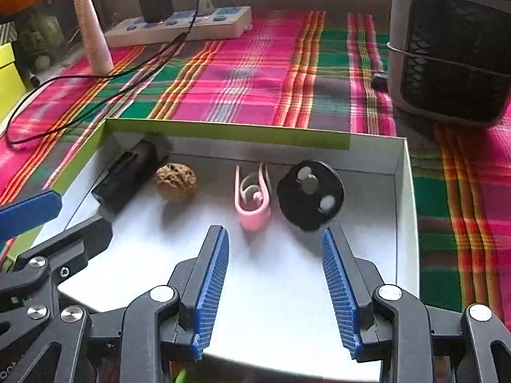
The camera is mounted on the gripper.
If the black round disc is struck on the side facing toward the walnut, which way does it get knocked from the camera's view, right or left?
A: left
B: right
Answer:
B
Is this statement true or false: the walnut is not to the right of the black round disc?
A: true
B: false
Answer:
A
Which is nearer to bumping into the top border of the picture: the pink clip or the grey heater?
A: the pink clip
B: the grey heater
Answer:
B
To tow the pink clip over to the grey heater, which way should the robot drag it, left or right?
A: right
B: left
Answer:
A
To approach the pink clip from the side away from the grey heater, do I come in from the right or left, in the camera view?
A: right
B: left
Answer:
B
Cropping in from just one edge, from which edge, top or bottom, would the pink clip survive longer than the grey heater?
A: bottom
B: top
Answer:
B
